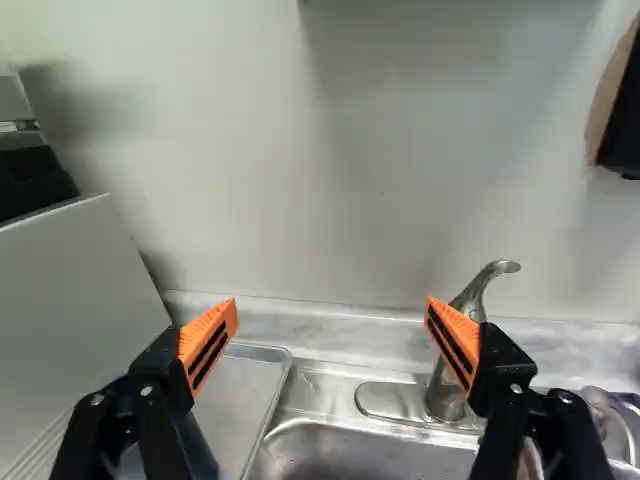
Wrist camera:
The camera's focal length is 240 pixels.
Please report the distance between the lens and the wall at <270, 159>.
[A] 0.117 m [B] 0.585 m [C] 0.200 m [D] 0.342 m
D
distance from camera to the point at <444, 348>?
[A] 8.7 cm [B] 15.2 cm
B
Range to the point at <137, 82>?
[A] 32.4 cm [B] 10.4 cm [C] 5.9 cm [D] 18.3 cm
A
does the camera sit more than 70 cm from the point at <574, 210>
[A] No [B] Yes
A
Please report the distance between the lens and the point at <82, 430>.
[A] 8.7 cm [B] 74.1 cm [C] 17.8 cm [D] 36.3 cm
A
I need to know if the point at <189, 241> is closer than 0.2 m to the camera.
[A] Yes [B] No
B
